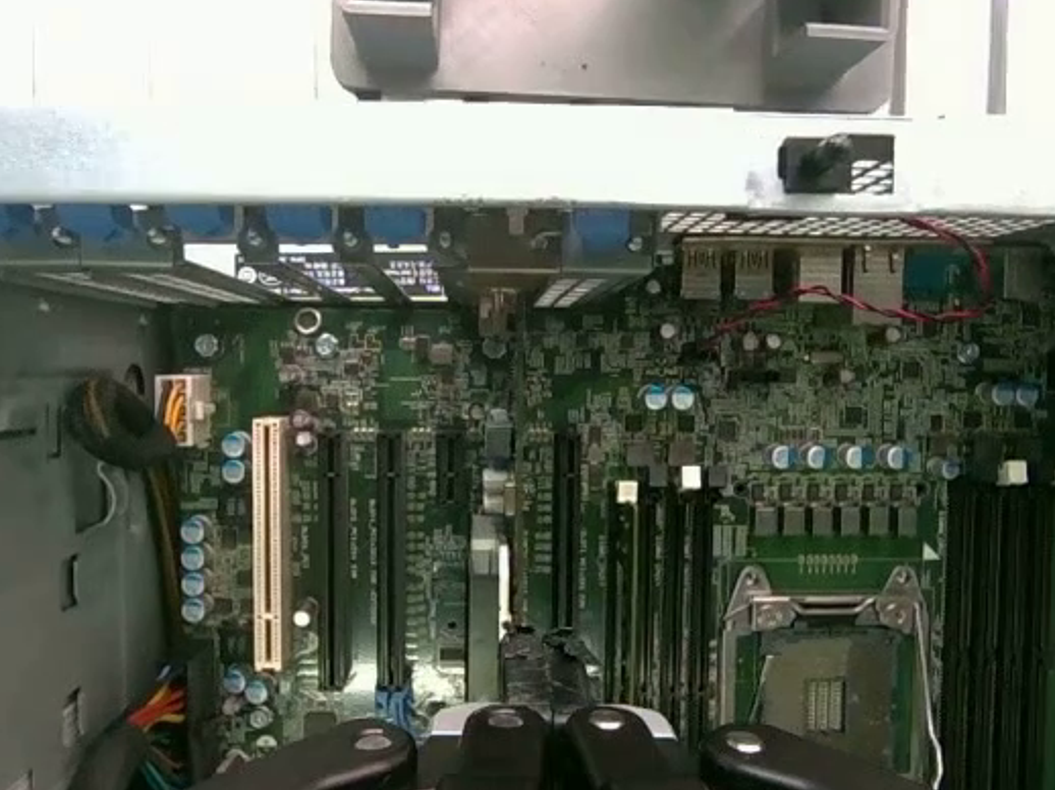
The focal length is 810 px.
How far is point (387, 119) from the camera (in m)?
0.129
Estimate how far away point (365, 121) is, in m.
0.129
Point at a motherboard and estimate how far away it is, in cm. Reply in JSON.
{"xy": [624, 475], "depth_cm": 28.4}
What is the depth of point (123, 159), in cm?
12.8
